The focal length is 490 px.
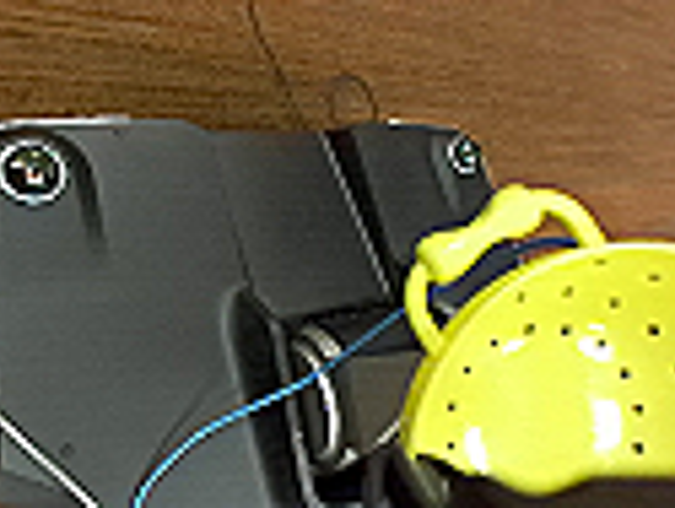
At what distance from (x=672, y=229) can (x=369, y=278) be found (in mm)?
830

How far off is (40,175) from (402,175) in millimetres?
412

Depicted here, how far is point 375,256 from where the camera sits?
60.4 cm

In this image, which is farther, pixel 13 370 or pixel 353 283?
pixel 353 283

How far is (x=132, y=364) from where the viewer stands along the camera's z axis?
40.4cm

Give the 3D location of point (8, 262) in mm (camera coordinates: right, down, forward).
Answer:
(-266, 6, 385)

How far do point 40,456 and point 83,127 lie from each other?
28.4 centimetres

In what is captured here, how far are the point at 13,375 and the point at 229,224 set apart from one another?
0.22m

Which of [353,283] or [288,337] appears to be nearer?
[288,337]

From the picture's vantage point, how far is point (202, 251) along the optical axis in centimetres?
46.0

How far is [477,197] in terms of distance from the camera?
2.313 feet

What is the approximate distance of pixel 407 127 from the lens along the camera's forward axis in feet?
2.22

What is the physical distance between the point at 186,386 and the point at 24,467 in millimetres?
128

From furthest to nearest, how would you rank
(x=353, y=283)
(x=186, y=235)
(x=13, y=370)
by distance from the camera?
(x=353, y=283), (x=186, y=235), (x=13, y=370)

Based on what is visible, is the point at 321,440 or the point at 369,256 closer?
the point at 321,440

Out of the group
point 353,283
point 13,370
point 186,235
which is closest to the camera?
point 13,370

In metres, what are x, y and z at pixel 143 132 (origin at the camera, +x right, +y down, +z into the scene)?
(-0.191, -0.119, 0.473)

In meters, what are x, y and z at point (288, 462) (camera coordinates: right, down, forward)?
(-0.042, 0.177, 0.415)

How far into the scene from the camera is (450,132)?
71.6 cm

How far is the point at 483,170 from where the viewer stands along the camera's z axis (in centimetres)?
73.3

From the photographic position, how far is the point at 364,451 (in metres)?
0.38

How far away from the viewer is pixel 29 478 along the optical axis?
0.36 m

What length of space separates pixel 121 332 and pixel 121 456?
9.9 centimetres
